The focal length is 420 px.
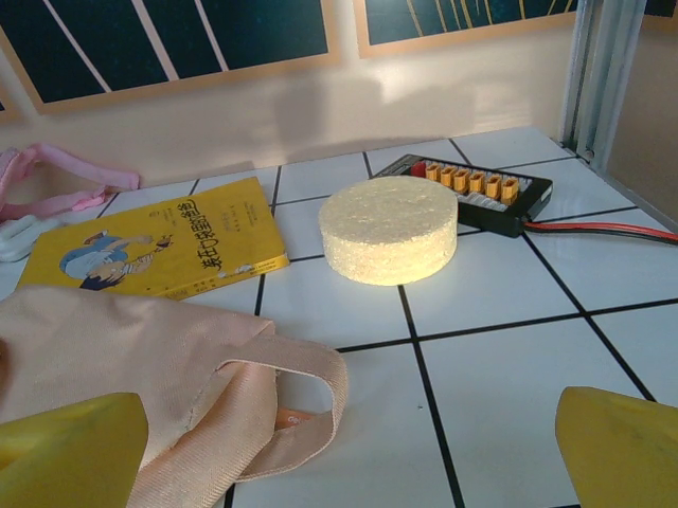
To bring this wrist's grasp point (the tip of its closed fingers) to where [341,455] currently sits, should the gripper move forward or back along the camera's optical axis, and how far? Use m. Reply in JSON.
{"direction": "forward", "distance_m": 0.102}

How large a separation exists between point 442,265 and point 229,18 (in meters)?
0.321

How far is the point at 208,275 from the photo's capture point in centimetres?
31.3

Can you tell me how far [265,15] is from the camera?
40.6 cm

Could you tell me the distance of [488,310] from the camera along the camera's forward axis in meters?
0.256

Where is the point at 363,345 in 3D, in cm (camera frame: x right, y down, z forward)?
(1.5, 5.2, 24.8)

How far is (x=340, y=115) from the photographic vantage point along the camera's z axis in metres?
0.465

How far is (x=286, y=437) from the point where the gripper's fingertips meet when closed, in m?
0.121

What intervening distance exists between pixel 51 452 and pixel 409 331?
0.677ft

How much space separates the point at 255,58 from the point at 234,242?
0.692ft

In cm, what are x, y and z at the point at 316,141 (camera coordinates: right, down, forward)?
(-2.6, -13.5, 48.0)

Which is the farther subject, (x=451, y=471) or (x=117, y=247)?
(x=117, y=247)

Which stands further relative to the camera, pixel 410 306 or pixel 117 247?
pixel 117 247

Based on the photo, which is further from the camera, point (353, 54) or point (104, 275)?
point (353, 54)

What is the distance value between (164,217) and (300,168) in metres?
0.160

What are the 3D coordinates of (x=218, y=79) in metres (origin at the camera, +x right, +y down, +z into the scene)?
(-0.126, -0.188, 0.438)

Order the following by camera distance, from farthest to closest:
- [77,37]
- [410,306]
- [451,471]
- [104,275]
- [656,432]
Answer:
[77,37] → [104,275] → [410,306] → [451,471] → [656,432]

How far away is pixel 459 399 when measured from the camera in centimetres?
21.0

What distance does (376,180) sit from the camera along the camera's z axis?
0.343 m

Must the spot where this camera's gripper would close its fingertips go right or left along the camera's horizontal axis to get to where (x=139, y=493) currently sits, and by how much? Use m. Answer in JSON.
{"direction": "left", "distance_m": 0.084}

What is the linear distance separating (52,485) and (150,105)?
0.460m

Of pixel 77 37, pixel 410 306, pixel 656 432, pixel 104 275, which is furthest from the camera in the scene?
pixel 77 37

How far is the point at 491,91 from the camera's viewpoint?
1.499ft

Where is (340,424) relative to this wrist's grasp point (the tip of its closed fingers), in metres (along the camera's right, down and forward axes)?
(-0.001, 0.049, 0.116)

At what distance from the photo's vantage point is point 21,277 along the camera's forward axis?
0.341m

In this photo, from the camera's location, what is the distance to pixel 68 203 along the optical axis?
1.540 feet

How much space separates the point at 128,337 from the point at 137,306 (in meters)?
0.023
